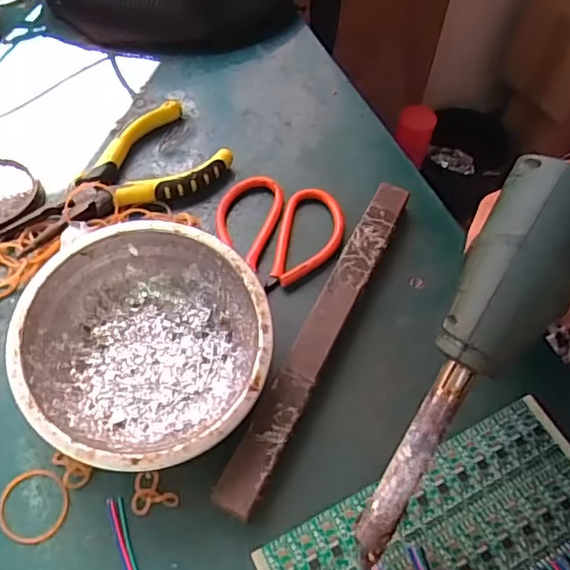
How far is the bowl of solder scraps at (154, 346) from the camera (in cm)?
30.3
